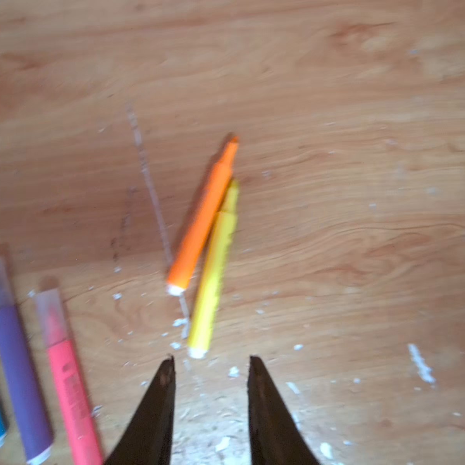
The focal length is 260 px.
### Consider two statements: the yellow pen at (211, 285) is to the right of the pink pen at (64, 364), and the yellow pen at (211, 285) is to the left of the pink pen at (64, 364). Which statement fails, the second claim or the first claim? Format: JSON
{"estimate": "the second claim"}

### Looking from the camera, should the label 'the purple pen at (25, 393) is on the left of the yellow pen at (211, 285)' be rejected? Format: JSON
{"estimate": "no"}

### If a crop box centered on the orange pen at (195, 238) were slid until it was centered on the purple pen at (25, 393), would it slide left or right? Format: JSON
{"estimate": "left"}

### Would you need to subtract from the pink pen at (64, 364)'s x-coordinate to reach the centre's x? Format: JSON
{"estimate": "no"}

